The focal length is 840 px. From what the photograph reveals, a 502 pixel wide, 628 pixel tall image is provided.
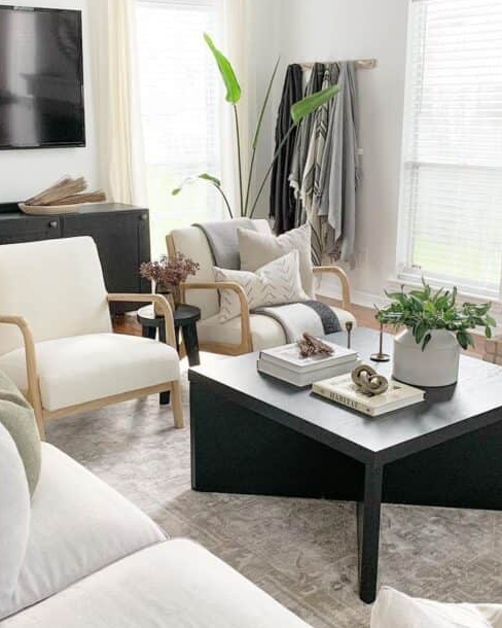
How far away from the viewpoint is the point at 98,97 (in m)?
5.51

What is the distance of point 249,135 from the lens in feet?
20.5

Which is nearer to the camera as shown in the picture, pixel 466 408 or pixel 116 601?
pixel 116 601

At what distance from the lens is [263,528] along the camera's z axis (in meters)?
2.74

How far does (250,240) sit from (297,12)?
2638 mm

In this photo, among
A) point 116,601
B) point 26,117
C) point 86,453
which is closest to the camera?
point 116,601

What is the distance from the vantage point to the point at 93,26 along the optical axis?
213 inches

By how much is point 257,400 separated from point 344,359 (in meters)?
0.43

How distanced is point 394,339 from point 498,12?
2819 mm

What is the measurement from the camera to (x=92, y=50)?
17.9 ft

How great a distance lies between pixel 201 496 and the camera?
2960 millimetres

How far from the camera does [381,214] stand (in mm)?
5756

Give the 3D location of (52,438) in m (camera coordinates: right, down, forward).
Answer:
(-0.84, 0.53, 3.51)

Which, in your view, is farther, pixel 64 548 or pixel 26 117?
pixel 26 117

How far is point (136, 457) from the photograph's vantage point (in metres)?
3.29

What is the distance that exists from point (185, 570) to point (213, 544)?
3.05 ft

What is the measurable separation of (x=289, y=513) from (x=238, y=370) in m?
0.52

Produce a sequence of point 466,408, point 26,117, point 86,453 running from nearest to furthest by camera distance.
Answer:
point 466,408 → point 86,453 → point 26,117

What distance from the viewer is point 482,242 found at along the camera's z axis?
17.2 feet

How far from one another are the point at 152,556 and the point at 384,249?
14.0 feet

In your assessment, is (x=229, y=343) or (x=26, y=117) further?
(x=26, y=117)

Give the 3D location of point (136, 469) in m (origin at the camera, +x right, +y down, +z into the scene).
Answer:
(-0.44, 0.60, 3.18)

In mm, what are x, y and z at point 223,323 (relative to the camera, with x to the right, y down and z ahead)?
(-128, 46, 3904)
